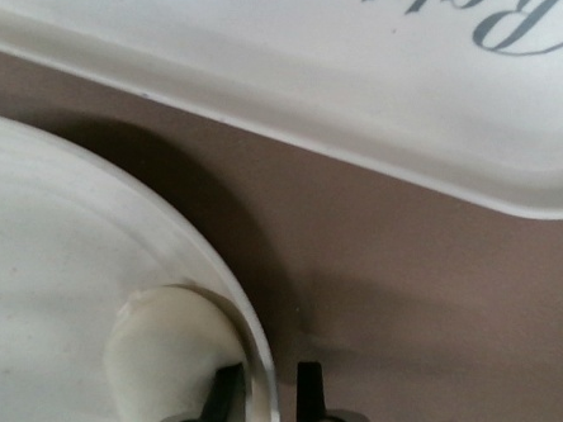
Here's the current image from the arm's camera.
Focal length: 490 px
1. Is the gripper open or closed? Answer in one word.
Open
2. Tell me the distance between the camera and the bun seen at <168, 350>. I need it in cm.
15.1
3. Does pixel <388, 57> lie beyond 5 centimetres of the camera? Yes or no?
Yes.
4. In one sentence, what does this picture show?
A gripper's dark fingers straddle the rim of a round whitish plate holding a smooth, pale, rounded item, with part of a white tray with grey script lettering nearby on a brown surface.
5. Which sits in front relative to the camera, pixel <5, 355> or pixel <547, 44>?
pixel <547, 44>
